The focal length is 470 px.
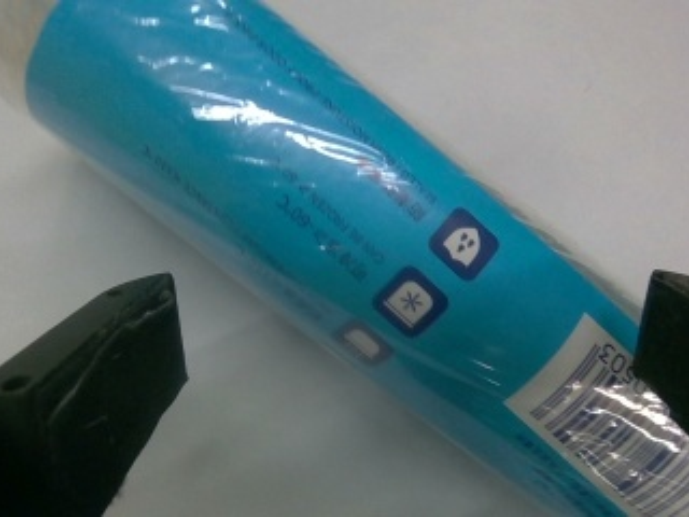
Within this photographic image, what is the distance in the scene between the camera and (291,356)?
13.8cm

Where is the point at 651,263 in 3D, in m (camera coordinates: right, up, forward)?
(0.120, -0.002, 0.177)

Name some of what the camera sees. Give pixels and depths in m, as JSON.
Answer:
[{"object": "roll", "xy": [336, 216], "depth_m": 0.093}]

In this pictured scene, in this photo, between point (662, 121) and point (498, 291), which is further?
point (662, 121)

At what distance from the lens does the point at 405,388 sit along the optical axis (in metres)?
0.107

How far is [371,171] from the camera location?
0.093 metres

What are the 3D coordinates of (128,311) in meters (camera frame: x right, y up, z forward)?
(-0.034, -0.008, 0.075)

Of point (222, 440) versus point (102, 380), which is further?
point (222, 440)

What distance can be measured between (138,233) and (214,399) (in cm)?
5.2

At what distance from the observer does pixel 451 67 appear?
0.176m

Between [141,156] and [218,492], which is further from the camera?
[218,492]

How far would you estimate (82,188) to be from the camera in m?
0.135

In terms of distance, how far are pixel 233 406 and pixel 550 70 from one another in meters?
0.174

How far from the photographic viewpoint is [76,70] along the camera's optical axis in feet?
0.310

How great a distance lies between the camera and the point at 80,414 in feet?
0.206

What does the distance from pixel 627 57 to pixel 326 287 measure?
0.189 m

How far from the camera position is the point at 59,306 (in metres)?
0.127

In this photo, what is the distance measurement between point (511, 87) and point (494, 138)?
0.026 meters
